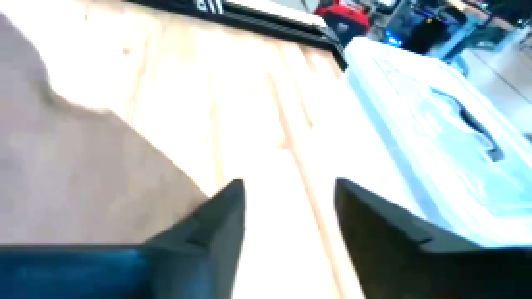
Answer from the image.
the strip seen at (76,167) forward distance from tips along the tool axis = 149 mm
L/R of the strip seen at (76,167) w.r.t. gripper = Left
